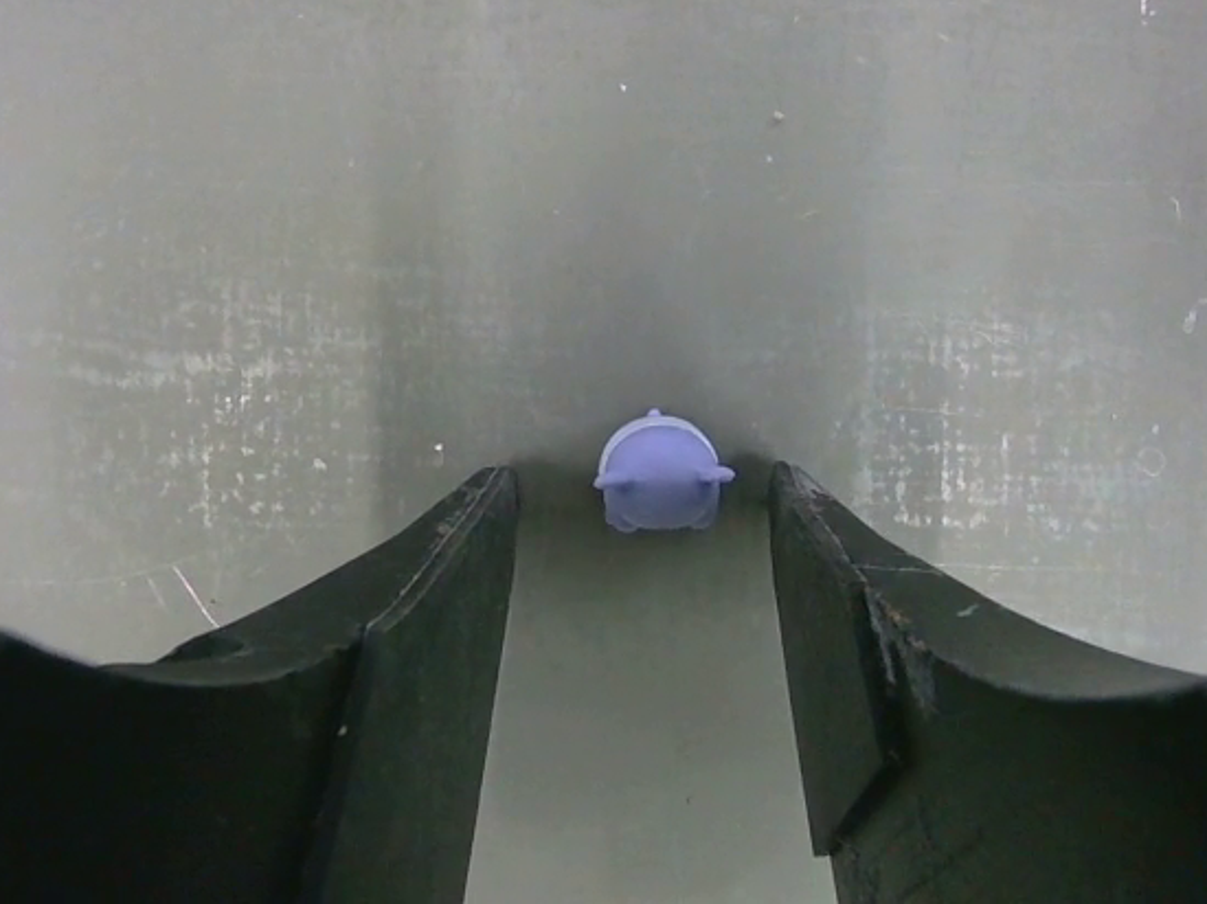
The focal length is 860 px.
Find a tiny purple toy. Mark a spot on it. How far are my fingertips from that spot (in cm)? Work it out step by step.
Where the fingertips would meet: pixel (639, 489), depth ~ 14.9 cm
Tiny purple toy: pixel (659, 481), depth ~ 13.6 cm
Forward = object depth - fingertip depth = 13.6 - 14.9 = -1.3 cm
Right of the fingertips ~ 0.3 cm
Down from the fingertips ~ -0.3 cm
Distance = sqrt(forward**2 + right**2 + down**2) = sqrt((-1.3)**2 + 0.3**2 + (-0.3)**2) = 1.4 cm
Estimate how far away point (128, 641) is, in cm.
15.2
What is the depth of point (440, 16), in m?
0.15
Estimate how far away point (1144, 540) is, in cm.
15.3
